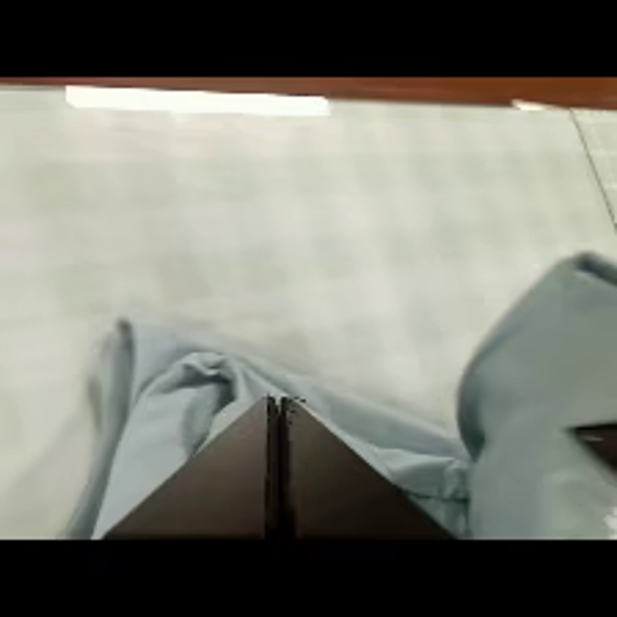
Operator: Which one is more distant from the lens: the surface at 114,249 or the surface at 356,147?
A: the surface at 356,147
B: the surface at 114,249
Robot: A
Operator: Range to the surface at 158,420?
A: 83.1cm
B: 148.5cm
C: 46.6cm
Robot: C
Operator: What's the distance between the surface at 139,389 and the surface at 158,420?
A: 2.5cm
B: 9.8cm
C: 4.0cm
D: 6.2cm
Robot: A
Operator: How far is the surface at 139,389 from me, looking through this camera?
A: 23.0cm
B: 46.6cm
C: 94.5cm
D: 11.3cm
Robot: B
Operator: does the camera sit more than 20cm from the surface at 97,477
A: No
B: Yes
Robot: B
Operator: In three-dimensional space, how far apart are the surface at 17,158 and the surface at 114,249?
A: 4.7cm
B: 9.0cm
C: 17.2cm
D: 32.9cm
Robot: B
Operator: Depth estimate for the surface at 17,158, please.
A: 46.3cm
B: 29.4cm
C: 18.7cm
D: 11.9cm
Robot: A
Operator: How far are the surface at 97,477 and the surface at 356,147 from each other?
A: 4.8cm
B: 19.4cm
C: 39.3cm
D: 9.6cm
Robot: C
